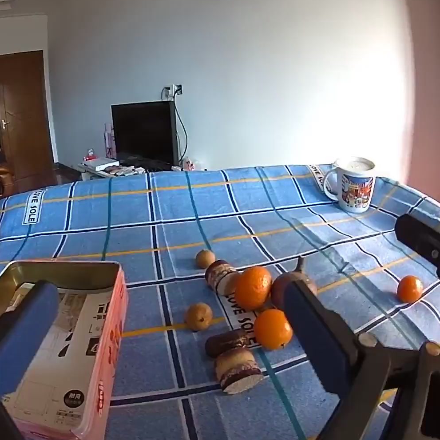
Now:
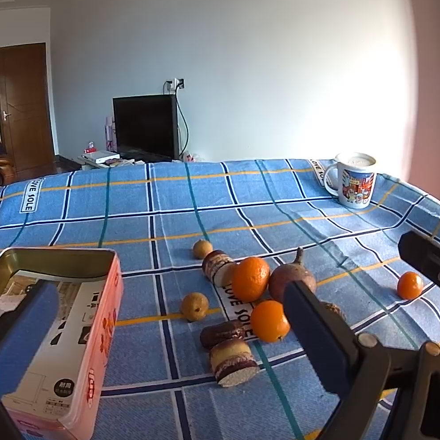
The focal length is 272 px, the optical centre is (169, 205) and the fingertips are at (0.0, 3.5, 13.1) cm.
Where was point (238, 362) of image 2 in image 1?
[243, 370]
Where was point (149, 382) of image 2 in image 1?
[156, 391]
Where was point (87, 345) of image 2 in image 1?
[96, 358]
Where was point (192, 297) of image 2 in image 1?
[197, 307]
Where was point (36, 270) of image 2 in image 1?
[41, 282]
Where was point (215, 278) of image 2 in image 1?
[218, 287]
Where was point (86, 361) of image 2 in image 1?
[96, 373]
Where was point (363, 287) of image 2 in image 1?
[363, 292]
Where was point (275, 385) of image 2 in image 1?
[279, 390]
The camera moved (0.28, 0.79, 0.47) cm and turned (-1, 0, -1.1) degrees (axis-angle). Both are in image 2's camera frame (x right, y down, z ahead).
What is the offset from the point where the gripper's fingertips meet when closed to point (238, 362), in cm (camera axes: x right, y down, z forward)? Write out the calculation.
Match in image 1: (243, 370)
Lens distortion: too large to triangulate
Depth by eye ≈ 16.6 cm
Right of the camera ≈ 4.9 cm
Down from the camera ≈ 11.2 cm
Offset = (right, down, depth) − fingertips = (4.9, 11.2, 16.6) − (0.0, 3.5, 13.1) = (4.9, 7.7, 3.5) cm
Would the fingertips close on that exact spot? no
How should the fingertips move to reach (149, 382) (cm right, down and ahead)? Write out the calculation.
Match in image 1: (156, 391)
Lens distortion: too large to triangulate
Depth by eye ≈ 18.0 cm
Right of the camera ≈ -1.6 cm
Down from the camera ≈ 13.9 cm
Offset = (right, down, depth) − fingertips = (-1.6, 13.9, 18.0) − (0.0, 3.5, 13.1) = (-1.6, 10.4, 4.9) cm
Would the fingertips close on that exact spot? no
